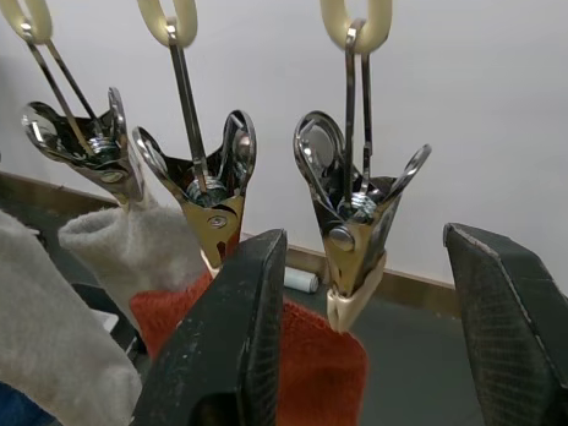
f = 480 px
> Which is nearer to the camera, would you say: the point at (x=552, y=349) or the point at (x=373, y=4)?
the point at (x=552, y=349)
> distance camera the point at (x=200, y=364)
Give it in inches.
roughly 2.6 inches
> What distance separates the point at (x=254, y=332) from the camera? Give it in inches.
roughly 2.7 inches
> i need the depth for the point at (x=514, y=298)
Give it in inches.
roughly 2.7 inches
